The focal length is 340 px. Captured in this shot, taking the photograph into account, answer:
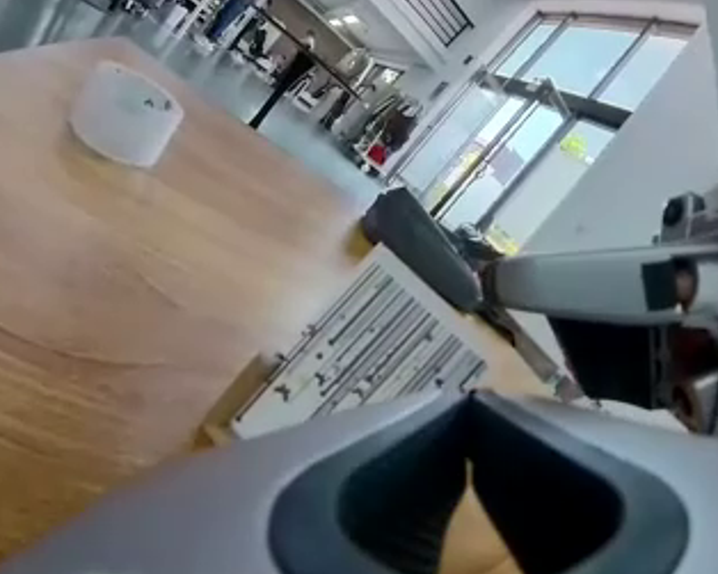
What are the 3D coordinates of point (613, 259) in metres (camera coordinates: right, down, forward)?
(0.104, -0.008, 0.117)

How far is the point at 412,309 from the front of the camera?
0.589 feet

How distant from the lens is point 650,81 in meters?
2.54

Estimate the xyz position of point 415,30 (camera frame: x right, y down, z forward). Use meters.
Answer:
(0.754, -4.406, 4.911)

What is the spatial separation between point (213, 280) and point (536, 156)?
156.26 inches

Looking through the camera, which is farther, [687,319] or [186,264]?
[186,264]

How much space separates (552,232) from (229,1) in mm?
4534

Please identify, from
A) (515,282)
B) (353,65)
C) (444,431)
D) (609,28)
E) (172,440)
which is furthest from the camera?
(609,28)

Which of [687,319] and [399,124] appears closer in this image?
[687,319]

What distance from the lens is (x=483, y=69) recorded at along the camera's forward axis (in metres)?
4.39

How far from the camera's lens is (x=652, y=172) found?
6.982 feet

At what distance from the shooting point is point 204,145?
19.83 inches

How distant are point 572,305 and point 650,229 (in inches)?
116.99

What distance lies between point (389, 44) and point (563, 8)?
123.40 inches

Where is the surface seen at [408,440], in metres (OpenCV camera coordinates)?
(0.011, 0.038, 0.084)

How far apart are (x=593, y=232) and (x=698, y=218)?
299.9 centimetres

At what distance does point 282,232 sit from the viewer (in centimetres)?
47.8

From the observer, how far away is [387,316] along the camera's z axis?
0.18m

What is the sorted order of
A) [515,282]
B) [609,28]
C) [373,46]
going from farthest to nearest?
[373,46]
[609,28]
[515,282]

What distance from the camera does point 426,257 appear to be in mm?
705

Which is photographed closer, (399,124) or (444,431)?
(444,431)

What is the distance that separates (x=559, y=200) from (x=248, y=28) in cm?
486.4

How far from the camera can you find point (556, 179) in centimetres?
316.9
